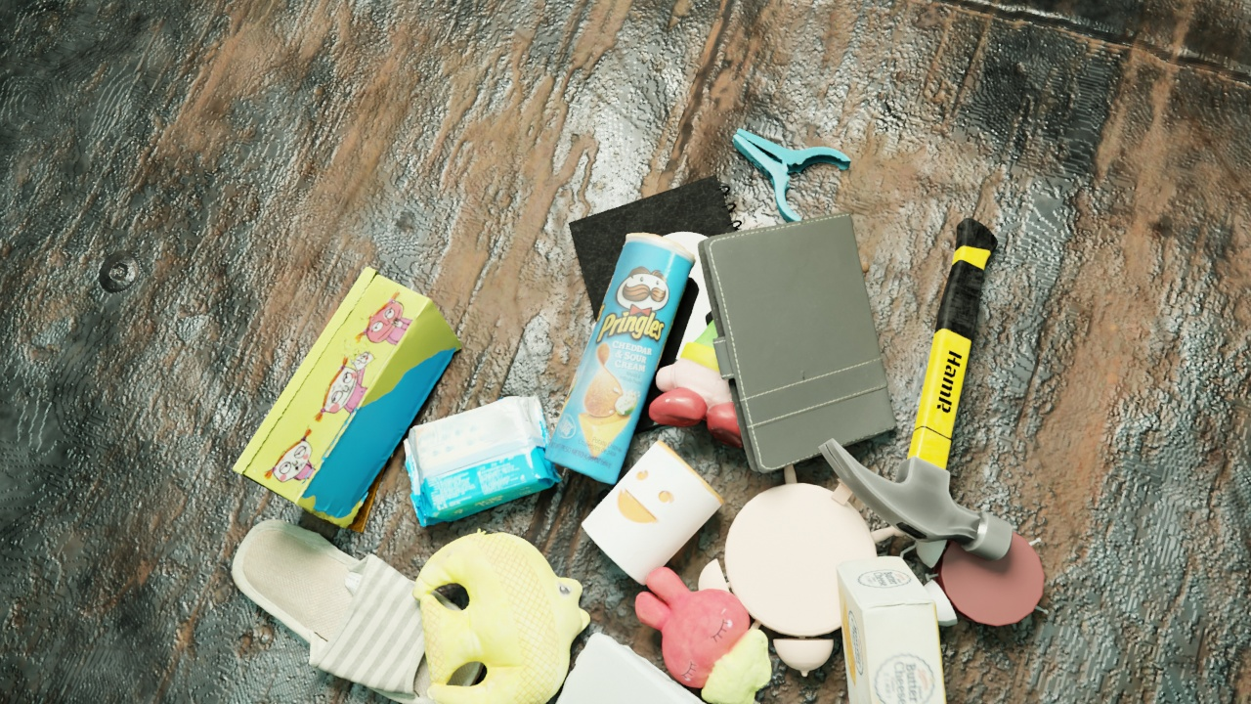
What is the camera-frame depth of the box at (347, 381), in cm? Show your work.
Edges: (418, 293), (289, 501)
Actual size across the view ≈ 23.0 cm
Size in pixels = sqrt((418 - 289)^2 + (501 - 293)^2) = 245 px
Focal length ≈ 900 px
Depth = focal length * actual size / size in pixels = 900 * 23.0 / 245 = 84.5 cm
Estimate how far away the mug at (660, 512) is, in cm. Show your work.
Edges: (693, 468), (608, 557)
Actual size across the view ≈ 11.1 cm
Size in pixels = sqrt((693 - 608)^2 + (557 - 468)^2) = 123 px
Depth = focal length * actual size / size in pixels = 900 * 11.1 / 123 = 81.2 cm
